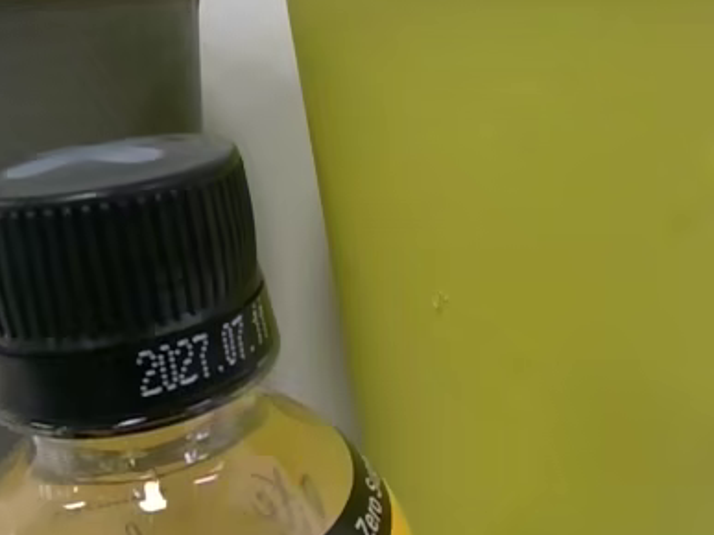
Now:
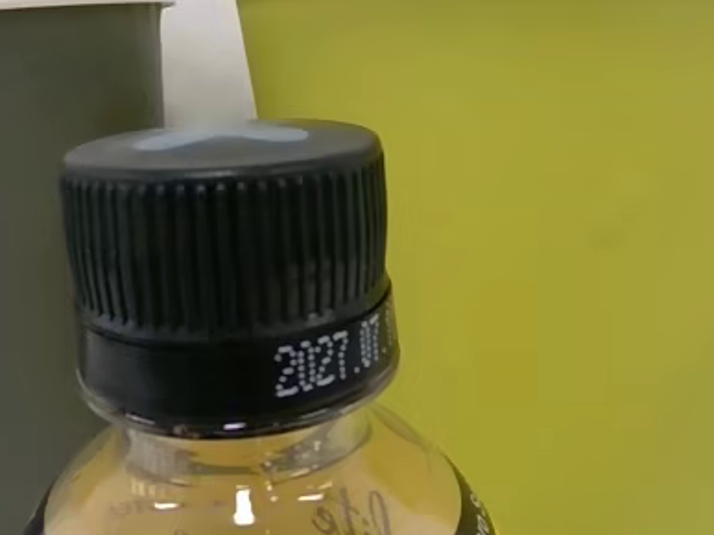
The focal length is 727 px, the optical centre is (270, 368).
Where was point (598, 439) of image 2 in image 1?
[666, 430]
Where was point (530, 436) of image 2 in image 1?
[594, 427]
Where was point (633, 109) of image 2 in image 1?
out of view
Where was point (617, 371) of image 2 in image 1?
[690, 360]
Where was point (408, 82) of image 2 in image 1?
[478, 61]
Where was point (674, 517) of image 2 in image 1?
out of view
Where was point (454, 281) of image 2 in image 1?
[519, 267]
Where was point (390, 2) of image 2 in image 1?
out of view
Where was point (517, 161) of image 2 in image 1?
[593, 142]
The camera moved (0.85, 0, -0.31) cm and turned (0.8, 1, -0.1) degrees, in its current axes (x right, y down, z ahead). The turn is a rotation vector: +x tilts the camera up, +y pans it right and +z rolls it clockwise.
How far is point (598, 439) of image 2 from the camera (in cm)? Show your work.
Same point in image 1: (666, 430)
Lens distortion: small
Without the rotation = (666, 430) rotated by (-0.8, -1, 0.1) degrees = (650, 440)
Shift in x = 650 - 598 = 52 px
Pixels from centre = 650 - 270 = 380 px
Depth = (focal length * move right - pixels from centre * move ahead) / shift = (727 * 0.85 - 380 * (-0.31)) / 52 = (617.95 - (-117.8)) / 52 = 735.75 / 52 = 14.1 cm
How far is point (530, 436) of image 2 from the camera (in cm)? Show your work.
Same point in image 1: (594, 427)
Lens distortion: small
Without the rotation = (594, 427) rotated by (-0.8, -1, 0.1) degrees = (579, 437)
Shift in x = 579 - 530 = 49 px
Pixels from centre = 579 - 270 = 309 px
Depth = (focal length * move right - pixels from centre * move ahead) / shift = (727 * 0.85 - 309 * (-0.31)) / 49 = (617.95 - (-95.79)) / 49 = 713.74 / 49 = 14.6 cm
